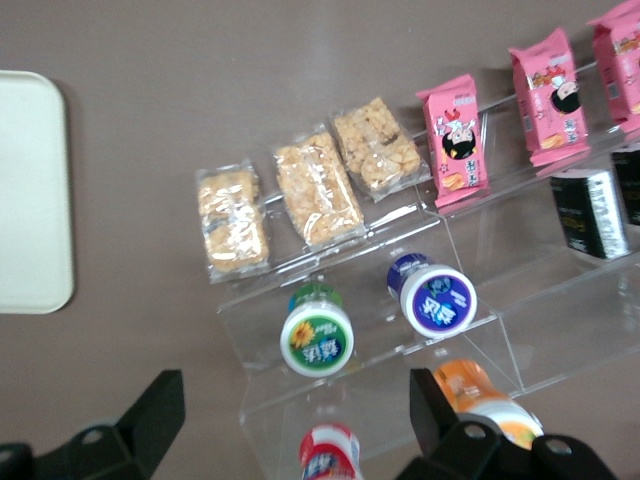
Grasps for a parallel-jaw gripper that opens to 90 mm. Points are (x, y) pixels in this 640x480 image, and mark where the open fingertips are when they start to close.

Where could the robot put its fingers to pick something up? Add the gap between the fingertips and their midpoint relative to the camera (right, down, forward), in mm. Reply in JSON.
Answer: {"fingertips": [[398, 329], [460, 259]], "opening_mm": 77, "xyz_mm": [87, 45, 319]}

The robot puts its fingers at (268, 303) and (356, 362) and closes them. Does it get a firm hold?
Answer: Yes

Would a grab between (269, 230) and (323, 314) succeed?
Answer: No

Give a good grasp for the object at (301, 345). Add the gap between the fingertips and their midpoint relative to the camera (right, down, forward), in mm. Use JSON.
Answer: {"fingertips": [[270, 331], [363, 327]], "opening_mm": 77, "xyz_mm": [-6, 73, 318]}

